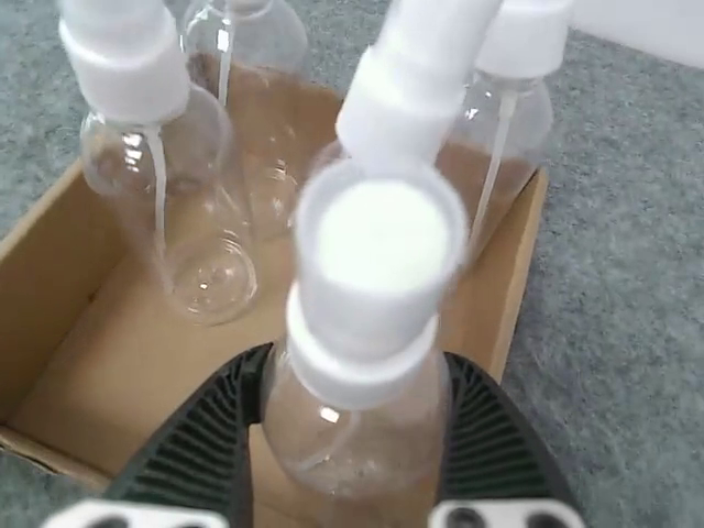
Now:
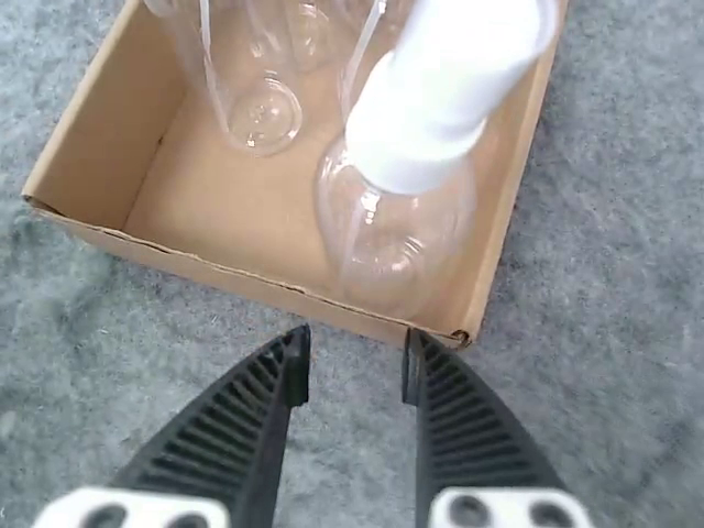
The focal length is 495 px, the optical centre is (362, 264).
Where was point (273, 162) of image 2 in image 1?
[218, 332]
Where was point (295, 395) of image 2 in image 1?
on the gripper
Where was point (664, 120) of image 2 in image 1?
[632, 327]
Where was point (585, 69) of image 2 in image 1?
[552, 266]
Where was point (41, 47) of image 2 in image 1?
out of view
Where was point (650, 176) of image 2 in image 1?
[622, 388]
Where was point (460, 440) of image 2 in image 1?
on the gripper
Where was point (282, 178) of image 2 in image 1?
[225, 353]
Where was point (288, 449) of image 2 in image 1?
out of view
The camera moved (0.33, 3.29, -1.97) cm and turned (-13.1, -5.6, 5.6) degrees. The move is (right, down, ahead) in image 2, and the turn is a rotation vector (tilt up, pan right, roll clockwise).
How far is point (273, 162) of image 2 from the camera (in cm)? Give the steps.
In image 1: (218, 332)
Lens distortion: small
Without the rotation = (218, 332) rotated by (13.1, 5.6, -5.6) degrees = (272, 229)
Disparity in y = 229 - 162 = 67 px
Pixels from centre = 229 - 264 = -35 px
Depth = (focal length × move down - pixels from centre × move ahead) / disparity = (495 × 3.29 - (-35) × (-1.97)) / 67 = (1628.55 - 68.95) / 67 = 1559.6 / 67 = 23.3 cm
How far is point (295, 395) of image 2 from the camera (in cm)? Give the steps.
In image 1: it moves with the camera, so can't triangulate
Depth by eye ≈ 11.6 cm
